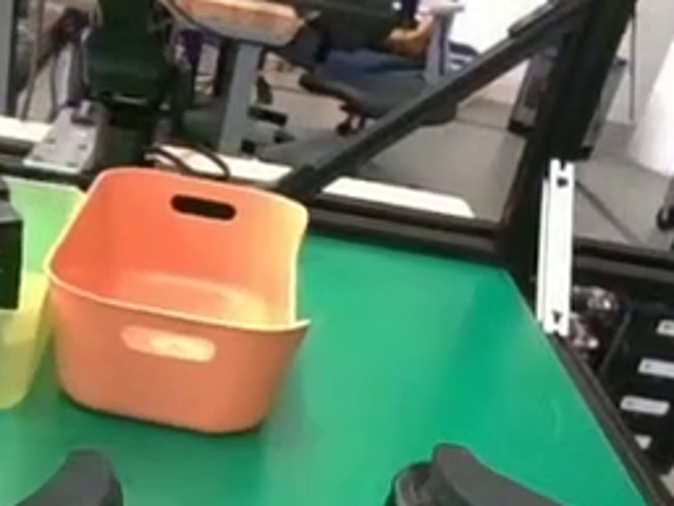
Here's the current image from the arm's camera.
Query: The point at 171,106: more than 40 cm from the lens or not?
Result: Yes.
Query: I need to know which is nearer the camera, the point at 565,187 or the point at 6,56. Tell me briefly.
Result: Should be the point at 565,187.
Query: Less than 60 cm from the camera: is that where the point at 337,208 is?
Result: No.
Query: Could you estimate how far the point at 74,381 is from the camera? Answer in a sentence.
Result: The point at 74,381 sits about 45.4 cm away.
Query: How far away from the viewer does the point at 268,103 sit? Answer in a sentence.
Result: It's about 347.9 cm away.
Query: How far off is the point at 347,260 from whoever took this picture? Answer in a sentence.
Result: The depth is 76.9 cm.
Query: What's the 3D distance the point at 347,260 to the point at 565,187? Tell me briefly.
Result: Around 19.6 cm.
